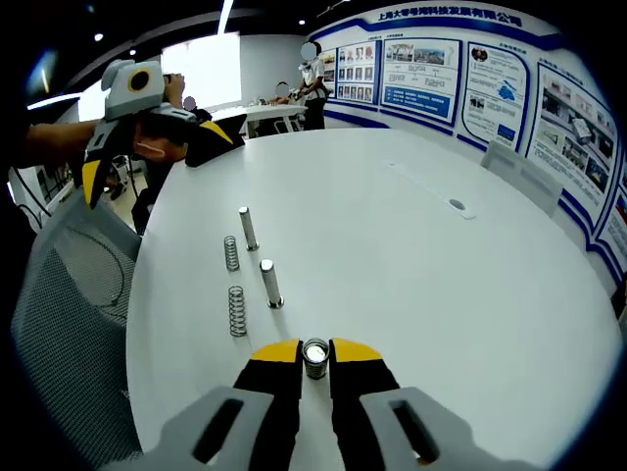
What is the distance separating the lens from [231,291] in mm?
205

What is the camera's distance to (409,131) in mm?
2123

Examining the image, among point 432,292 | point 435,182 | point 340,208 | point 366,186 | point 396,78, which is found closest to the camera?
point 432,292

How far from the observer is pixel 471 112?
127.1 cm

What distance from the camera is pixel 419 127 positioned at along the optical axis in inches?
77.14

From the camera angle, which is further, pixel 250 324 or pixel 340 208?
pixel 340 208

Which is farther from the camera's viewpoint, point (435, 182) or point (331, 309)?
point (435, 182)

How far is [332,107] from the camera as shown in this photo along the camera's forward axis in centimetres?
332.5

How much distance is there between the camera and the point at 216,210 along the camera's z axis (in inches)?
12.89

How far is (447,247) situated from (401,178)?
23.5cm

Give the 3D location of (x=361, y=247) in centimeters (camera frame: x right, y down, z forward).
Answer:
(5.6, 0.6, 26.1)

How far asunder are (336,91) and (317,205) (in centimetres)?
380.5

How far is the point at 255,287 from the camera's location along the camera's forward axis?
212mm

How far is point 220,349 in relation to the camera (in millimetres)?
156

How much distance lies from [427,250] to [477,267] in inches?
3.42

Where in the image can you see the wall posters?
[421,74]

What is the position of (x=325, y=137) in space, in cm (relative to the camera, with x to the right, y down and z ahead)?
(3.1, -38.8, 69.7)

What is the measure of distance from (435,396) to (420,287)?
0.126m
